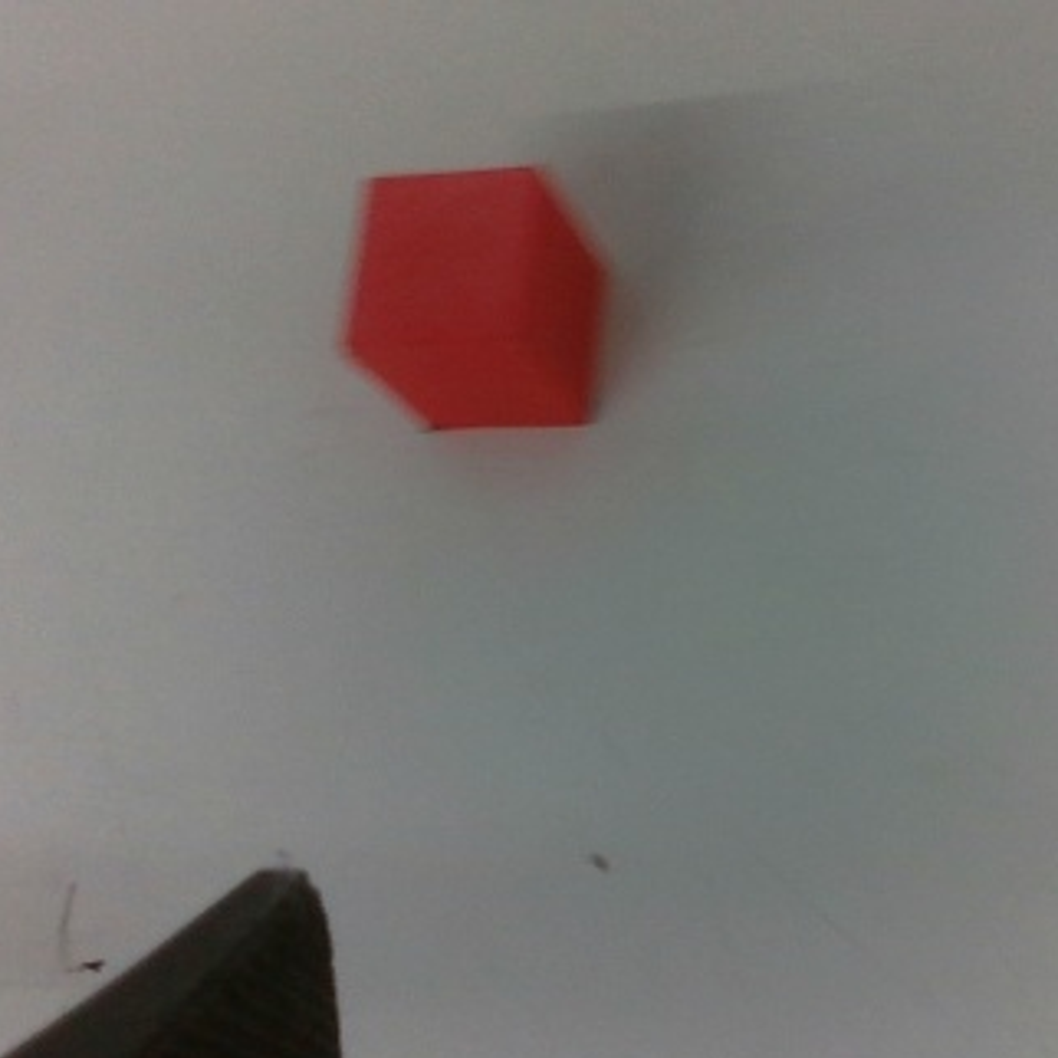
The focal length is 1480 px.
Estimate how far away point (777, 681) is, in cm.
37.6
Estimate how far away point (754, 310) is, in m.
0.410
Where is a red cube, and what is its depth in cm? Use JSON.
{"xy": [474, 323], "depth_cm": 36.3}
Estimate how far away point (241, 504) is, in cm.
42.7
